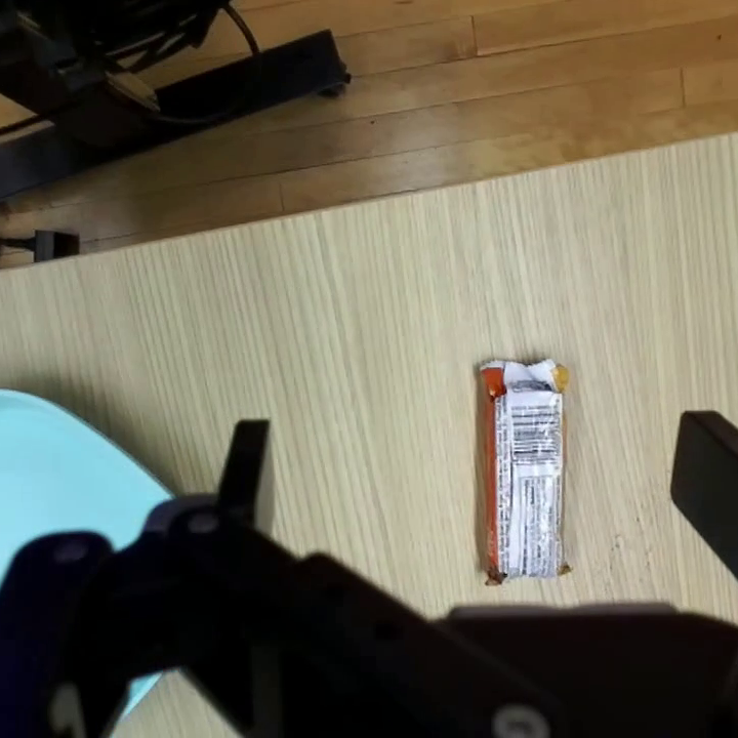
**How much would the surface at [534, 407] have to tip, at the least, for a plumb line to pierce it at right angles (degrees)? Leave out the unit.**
6

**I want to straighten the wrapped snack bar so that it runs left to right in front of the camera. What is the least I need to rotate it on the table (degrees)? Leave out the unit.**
89

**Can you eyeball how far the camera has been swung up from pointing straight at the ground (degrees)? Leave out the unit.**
6

